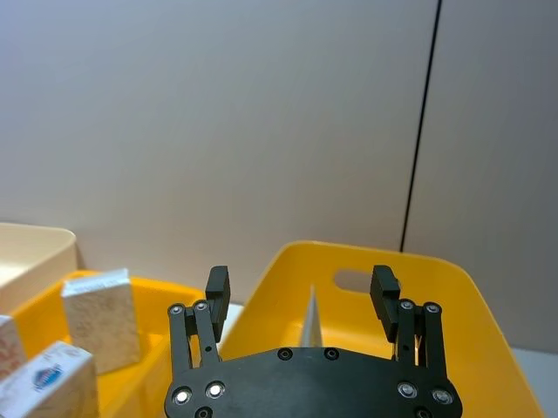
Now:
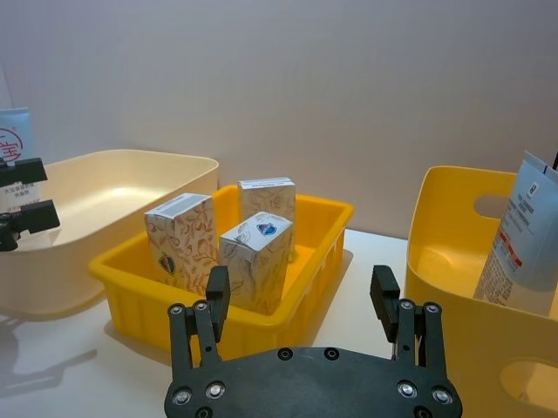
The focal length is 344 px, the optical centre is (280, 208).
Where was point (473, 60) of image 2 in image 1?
[317, 138]
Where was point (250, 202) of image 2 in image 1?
[75, 309]
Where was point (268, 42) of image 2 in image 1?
[114, 111]
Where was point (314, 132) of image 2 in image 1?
[173, 205]
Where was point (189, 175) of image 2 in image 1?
[46, 248]
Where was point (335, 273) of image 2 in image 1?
hidden
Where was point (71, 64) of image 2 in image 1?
out of view
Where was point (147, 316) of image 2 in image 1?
out of view
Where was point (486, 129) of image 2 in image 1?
[338, 204]
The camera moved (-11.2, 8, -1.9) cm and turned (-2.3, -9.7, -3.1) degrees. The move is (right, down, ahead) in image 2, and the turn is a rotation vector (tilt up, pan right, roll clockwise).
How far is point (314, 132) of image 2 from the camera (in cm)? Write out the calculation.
Same point in image 1: (173, 205)
Lens distortion: small
Without the rotation = (173, 205) rotated by (2.3, 9.7, 3.1) degrees = (235, 187)
Shift in x = 235 - 314 = -79 px
Pixels from centre = 235 - 280 = -45 px
Depth = (focal length × move right - pixels from centre × move ahead) / shift = (344 × (-11.2) - (-45) × (-1.9)) / (-79) = (-3852.8 - 85.5) / (-79) = -3938.3 / (-79) = 49.9 cm
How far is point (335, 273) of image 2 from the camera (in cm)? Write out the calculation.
Same point in image 1: hidden, so can't triangulate
Depth ≈ 41.0 cm
